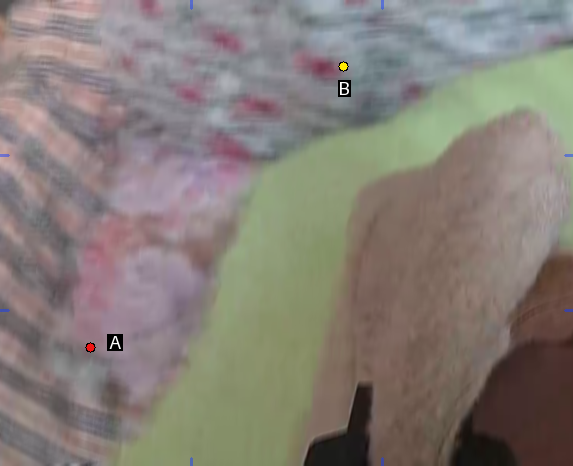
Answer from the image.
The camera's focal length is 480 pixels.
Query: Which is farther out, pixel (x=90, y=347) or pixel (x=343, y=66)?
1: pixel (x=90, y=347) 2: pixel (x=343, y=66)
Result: 1: pixel (x=90, y=347)
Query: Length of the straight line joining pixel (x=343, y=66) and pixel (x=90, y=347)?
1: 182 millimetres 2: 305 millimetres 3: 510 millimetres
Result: 3: 510 millimetres
